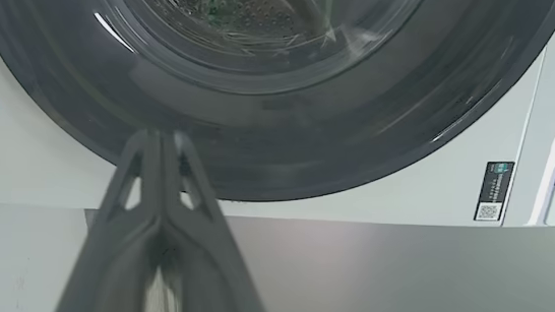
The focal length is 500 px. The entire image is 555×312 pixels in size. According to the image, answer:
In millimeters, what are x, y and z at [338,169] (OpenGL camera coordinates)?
(50, -11, -447)

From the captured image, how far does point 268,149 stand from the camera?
448 millimetres

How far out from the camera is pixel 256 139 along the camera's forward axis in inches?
17.60

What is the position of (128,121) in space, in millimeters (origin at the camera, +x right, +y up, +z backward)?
(-133, 29, -435)

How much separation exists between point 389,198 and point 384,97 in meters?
0.132

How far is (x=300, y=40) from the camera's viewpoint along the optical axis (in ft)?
1.449

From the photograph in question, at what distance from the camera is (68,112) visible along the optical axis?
1.384 ft

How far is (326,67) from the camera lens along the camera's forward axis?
0.439 meters

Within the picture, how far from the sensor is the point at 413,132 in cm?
43.3

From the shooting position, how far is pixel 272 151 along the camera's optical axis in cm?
44.8

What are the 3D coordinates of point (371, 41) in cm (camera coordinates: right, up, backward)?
(7.7, 9.5, -42.7)

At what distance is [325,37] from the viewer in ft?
1.431

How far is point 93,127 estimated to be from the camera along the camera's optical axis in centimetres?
43.2
